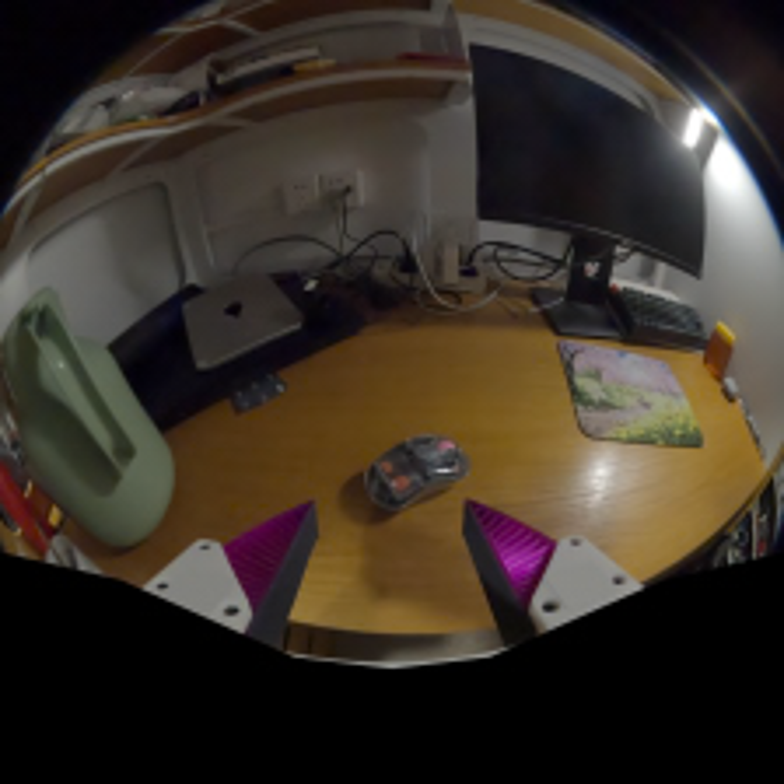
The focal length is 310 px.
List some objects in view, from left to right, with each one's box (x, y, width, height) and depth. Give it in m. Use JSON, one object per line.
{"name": "silver laptop", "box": [182, 276, 119, 95], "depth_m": 0.453}
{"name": "small black card", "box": [231, 374, 56, 39], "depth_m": 0.389}
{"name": "white wall socket", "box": [284, 175, 38, 39], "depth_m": 0.545}
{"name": "white wall socket", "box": [318, 172, 46, 38], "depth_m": 0.528}
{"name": "computer mouse", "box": [364, 434, 105, 77], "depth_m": 0.263}
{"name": "floral mouse pad", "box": [560, 340, 144, 108], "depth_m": 0.352}

